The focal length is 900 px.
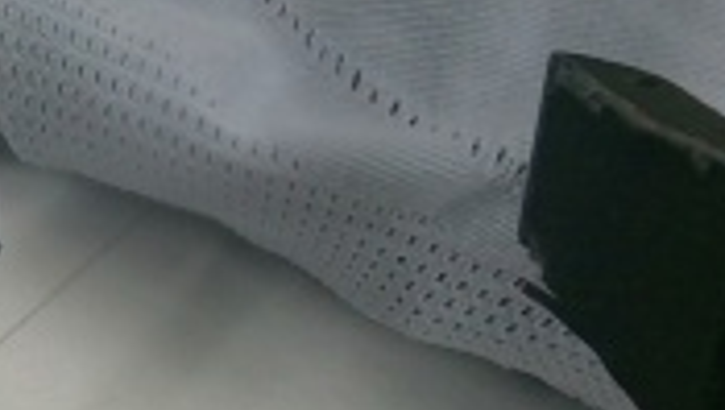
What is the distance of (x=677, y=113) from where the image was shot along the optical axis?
100 millimetres

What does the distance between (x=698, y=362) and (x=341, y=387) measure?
0.101 metres

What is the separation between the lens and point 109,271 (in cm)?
17.7

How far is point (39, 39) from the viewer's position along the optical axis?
0.151 m

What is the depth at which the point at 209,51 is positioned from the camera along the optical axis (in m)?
0.166

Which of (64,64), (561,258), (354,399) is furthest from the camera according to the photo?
(354,399)

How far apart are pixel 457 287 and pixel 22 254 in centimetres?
8.5

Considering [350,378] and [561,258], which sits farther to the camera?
[350,378]

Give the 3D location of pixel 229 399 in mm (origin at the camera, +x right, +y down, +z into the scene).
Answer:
(-26, 38, 173)

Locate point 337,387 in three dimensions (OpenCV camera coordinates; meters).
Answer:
(-0.006, 0.037, 0.183)

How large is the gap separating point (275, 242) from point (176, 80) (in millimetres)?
37

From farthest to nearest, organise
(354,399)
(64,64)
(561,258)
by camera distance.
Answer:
(354,399) → (64,64) → (561,258)

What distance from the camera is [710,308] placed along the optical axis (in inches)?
3.52

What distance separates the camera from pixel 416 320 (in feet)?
0.590

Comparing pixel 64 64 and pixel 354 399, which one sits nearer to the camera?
pixel 64 64

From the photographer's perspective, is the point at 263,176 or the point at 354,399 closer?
the point at 263,176

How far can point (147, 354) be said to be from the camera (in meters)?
0.171

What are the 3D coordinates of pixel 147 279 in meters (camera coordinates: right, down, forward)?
(-0.044, 0.015, 0.179)

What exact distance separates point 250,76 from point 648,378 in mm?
95

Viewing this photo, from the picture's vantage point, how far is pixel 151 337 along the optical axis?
0.173 metres

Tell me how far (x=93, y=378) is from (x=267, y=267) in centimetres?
4.5

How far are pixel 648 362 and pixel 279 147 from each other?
0.264ft

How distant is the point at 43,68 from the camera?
153mm
